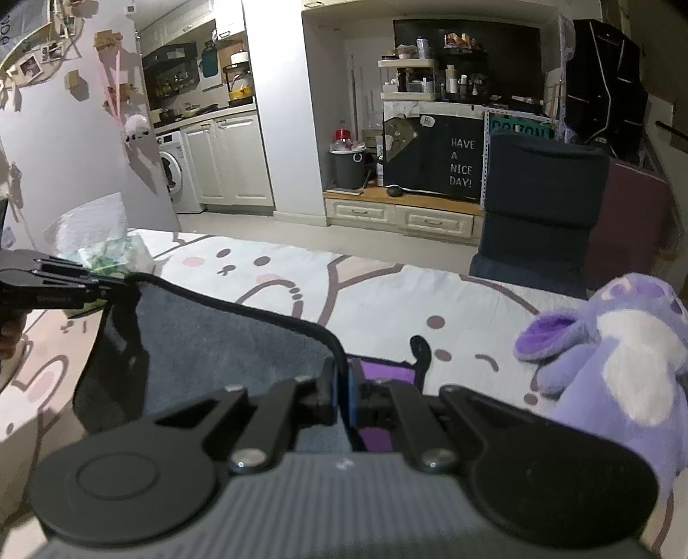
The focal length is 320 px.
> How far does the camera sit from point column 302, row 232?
Close to 221.3 centimetres.
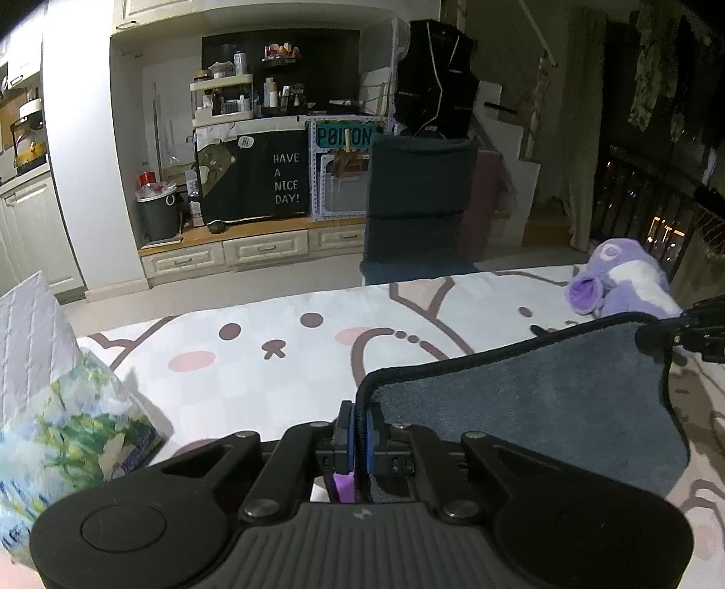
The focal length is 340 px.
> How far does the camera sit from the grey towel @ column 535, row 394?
Close to 18.7 centimetres.
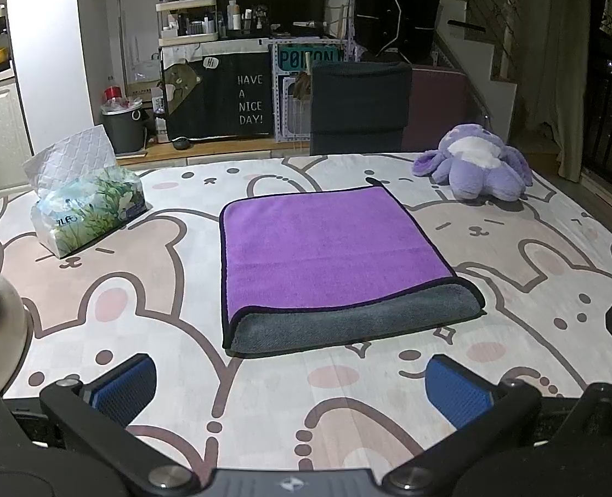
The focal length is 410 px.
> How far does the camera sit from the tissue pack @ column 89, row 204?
Close to 54.4 centimetres.
